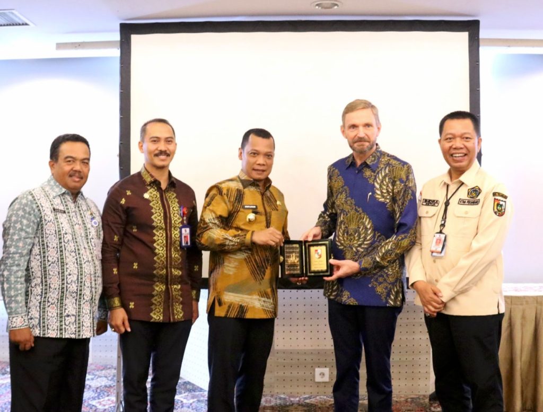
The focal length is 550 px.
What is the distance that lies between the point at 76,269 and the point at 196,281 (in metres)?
0.73

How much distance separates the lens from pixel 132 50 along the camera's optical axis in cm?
415

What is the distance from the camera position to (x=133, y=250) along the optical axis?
9.48 feet

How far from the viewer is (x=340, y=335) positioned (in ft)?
9.98

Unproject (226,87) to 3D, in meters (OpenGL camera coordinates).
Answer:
(-0.34, 0.89, -4.12)

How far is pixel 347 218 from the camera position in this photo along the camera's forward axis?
9.93 ft

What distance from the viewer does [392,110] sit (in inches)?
161

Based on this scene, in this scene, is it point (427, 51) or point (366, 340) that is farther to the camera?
point (427, 51)

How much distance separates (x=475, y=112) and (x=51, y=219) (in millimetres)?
3041

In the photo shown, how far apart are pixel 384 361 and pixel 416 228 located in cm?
73

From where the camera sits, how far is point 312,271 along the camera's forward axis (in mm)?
2963

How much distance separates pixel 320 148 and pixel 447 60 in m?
1.15

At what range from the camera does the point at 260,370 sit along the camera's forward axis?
3.07 meters

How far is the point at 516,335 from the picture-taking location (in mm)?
3953

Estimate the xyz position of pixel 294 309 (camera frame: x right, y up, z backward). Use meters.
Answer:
(0.18, -0.81, -4.32)

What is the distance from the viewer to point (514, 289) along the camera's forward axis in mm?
4324

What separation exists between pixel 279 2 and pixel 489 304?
2464mm

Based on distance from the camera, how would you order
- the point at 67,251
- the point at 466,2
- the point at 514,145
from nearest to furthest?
the point at 67,251
the point at 466,2
the point at 514,145

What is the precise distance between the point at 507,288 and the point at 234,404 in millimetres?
2556

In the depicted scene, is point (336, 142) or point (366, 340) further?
point (336, 142)

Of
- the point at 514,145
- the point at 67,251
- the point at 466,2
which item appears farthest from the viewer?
the point at 514,145

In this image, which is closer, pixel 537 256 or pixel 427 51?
pixel 427 51

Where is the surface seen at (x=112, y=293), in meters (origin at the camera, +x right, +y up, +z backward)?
(-0.81, -0.45, -2.82)
